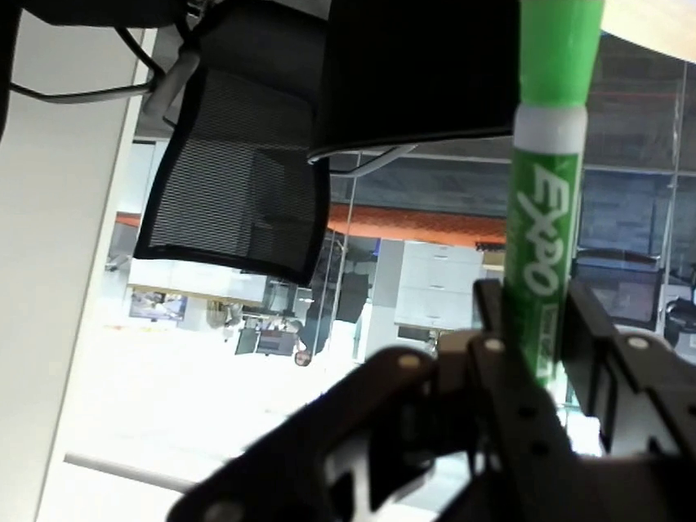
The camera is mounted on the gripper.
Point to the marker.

(553,194)

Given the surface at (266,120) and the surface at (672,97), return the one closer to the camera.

The surface at (266,120)

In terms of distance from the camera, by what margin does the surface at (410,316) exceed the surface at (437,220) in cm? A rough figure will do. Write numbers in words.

Sixty-five centimetres

